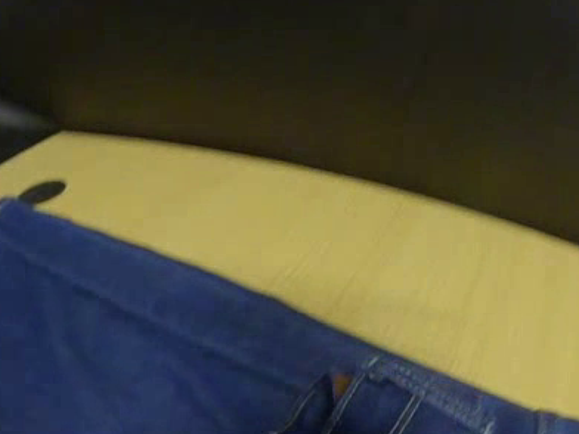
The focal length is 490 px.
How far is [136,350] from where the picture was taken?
0.253 meters

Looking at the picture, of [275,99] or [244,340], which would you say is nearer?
[244,340]

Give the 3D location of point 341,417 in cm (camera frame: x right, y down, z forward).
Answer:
(2.4, 10.0, 19.3)

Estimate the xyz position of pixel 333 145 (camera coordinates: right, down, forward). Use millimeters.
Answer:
(38, -74, 418)

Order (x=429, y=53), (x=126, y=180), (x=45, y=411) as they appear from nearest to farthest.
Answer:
(x=45, y=411), (x=429, y=53), (x=126, y=180)

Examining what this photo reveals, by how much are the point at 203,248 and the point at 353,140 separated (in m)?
0.166

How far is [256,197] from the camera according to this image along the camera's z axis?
40.5 centimetres

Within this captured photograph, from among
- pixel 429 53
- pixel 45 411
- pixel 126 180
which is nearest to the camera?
pixel 45 411

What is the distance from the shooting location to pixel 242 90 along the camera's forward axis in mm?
397

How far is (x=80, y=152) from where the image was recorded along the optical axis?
507 mm

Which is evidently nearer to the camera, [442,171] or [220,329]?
[220,329]

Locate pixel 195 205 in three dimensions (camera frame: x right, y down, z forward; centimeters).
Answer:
(-7.9, -1.2, 39.7)

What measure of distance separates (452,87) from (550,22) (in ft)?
0.319

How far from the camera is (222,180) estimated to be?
1.409ft

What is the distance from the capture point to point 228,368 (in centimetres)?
23.5

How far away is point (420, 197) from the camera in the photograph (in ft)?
1.347

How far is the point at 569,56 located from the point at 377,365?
0.249m

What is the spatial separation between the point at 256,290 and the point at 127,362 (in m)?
0.102

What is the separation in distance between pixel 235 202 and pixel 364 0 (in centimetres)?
21.2

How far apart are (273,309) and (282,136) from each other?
21.4cm

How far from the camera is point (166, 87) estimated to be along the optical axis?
1.348ft

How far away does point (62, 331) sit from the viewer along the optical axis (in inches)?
10.67
